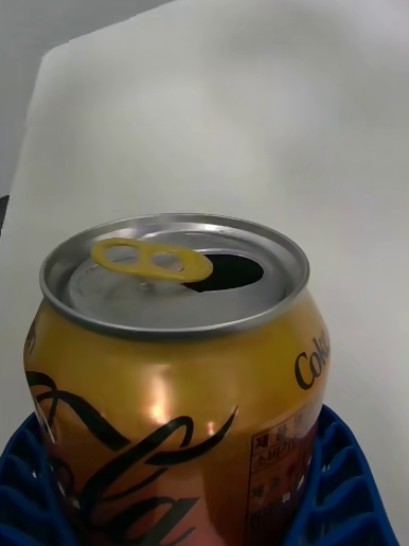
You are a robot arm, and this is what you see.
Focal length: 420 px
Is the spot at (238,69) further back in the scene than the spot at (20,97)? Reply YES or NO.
NO
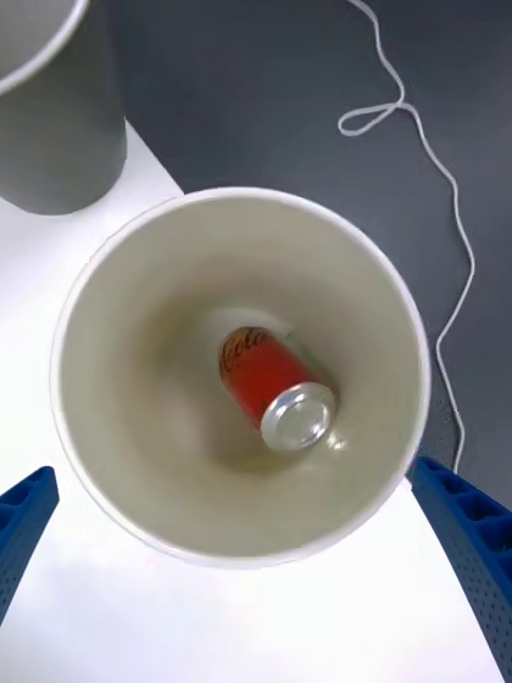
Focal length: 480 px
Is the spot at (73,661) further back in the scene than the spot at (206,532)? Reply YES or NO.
YES
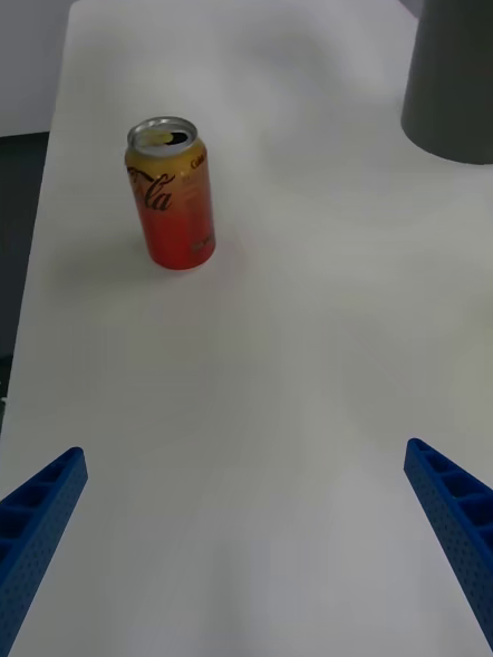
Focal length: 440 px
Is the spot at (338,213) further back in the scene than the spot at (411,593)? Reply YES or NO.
YES
